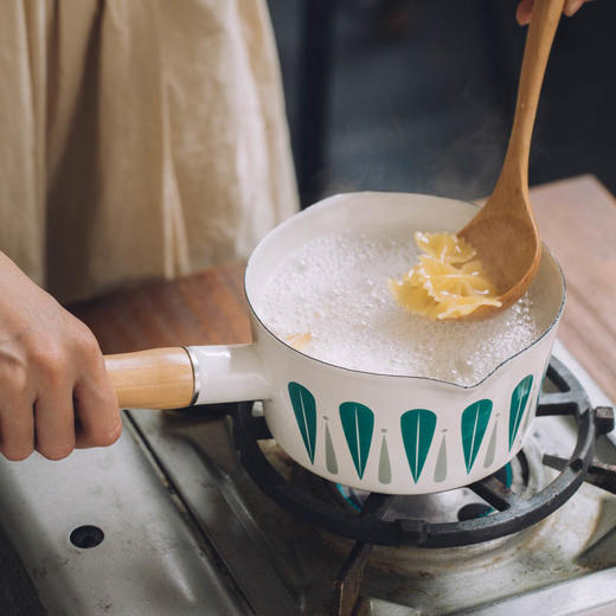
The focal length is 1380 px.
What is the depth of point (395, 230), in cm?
79.8
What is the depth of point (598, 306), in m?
0.946
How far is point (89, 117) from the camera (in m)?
0.974
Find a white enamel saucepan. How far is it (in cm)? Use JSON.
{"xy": [351, 399], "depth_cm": 67.2}
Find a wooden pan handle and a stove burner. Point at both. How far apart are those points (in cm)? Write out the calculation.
Wooden pan handle: at (152, 378), depth ≈ 68.9 cm
Stove burner: at (425, 530), depth ≈ 70.2 cm
Gap across the image ≈ 15.8 cm
Depth gap = 70.2 − 68.9 = 1.3 cm
Straight-line distance = √(gap across the image² + depth gap²) = √(15.8² + 1.3²) = 15.9 cm
